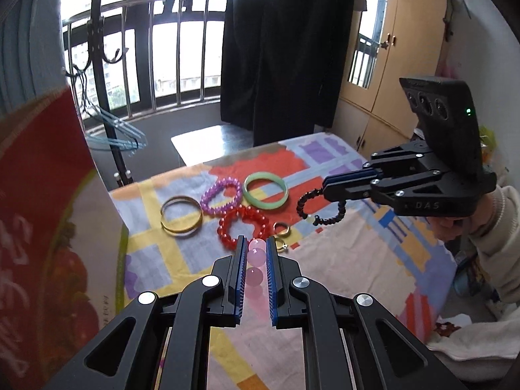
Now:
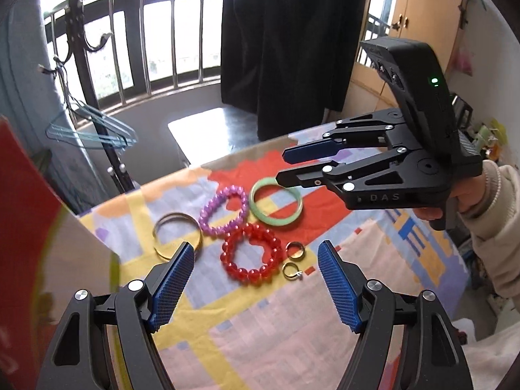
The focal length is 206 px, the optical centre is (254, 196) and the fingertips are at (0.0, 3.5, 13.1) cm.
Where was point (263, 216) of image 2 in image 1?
[254, 200]
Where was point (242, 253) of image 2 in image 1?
[236, 229]
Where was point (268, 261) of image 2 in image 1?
[258, 236]
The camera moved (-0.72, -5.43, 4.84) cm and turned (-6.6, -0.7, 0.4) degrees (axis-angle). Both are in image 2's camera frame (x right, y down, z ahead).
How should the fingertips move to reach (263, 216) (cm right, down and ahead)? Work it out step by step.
In image 1: (254, 200)
Lens distortion: small
Without the rotation = (254, 200) rotated by (6.6, 0.7, -0.4) degrees = (256, 176)
Parallax in y = 176 - 216 = -40 px
Pixels from centre = 176 - 196 = -20 px
Depth = (focal length · move down - pixels from centre · move ahead) / parallax = (206 · (-5.43) - (-20) · 4.84) / (-40) = (-1118.58 - (-96.8)) / (-40) = -1021.78 / (-40) = 25.5 cm
Right of the camera = (x - centre x) · depth / focal length = (263 - 254) · 25.5 / 206 = 1.1 cm
Down from the camera = (y - centre y) · depth / focal length = (216 - 196) · 25.5 / 206 = 2.5 cm
Offset = (right, down, depth) - fingertips = (1.1, 2.5, 25.5) - (0.0, 3.5, 13.1) = (1.1, -1.0, 12.4) cm
Between the fingers? no
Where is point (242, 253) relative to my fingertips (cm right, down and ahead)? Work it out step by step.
In image 1: (236, 229)
Lens distortion: small
Without the rotation = (236, 229) rotated by (6.6, 0.7, -0.4) degrees = (239, 205)
Parallax in y = 205 - 253 = -48 px
Pixels from centre = 205 - 196 = 9 px
Depth = (focal length · move down - pixels from centre · move ahead) / parallax = (206 · (-5.43) - 9 · 4.84) / (-48) = (-1118.58 - 43.56) / (-48) = -1162.14 / (-48) = 24.2 cm
Right of the camera ≈ -1.4 cm
Down from the camera ≈ 7.0 cm
Offset = (right, down, depth) - fingertips = (-1.4, 7.0, 24.2) - (0.0, 3.5, 13.1) = (-1.4, 3.5, 11.1) cm
Between the fingers? no
